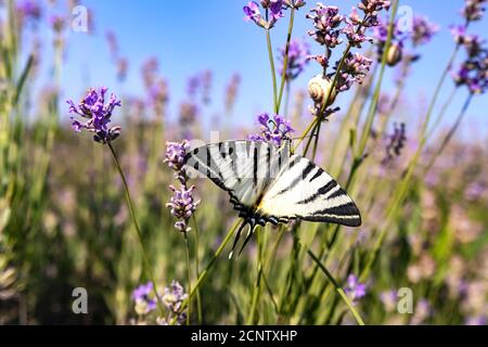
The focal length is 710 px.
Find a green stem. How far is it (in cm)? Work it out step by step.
Pixel: (138, 229)
Opposite edges: (110, 142), (162, 316)
Span in pixels = sqrt((162 - 110)^2 + (316 - 142)^2) = 182 px
Real span ≈ 7.0 cm
Distance = focal length * real span / span in pixels = 710 * 7.0 / 182 = 27.3 cm
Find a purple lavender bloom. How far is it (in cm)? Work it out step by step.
Pixel: (95, 115)
Opposite edges: (87, 92), (110, 141)
Span in pixels = sqrt((110 - 87)^2 + (141 - 92)^2) = 54 px
Real span ≈ 1.9 cm
Distance = focal length * real span / span in pixels = 710 * 1.9 / 54 = 25.0 cm
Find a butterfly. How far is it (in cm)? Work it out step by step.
Pixel: (273, 184)
Opposite edges: (187, 154), (360, 215)
Span in pixels = sqrt((360 - 187)^2 + (215 - 154)^2) = 183 px
Real span ≈ 6.7 cm
Distance = focal length * real span / span in pixels = 710 * 6.7 / 183 = 26.0 cm
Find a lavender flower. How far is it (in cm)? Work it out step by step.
Pixel: (184, 193)
Opposite edges: (176, 142), (184, 232)
Span in pixels = sqrt((184 - 176)^2 + (232 - 142)^2) = 90 px
Real span ≈ 3.3 cm
Distance = focal length * real span / span in pixels = 710 * 3.3 / 90 = 26.0 cm
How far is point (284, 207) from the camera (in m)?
0.260
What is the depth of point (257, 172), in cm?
26.4
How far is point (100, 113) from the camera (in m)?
0.247
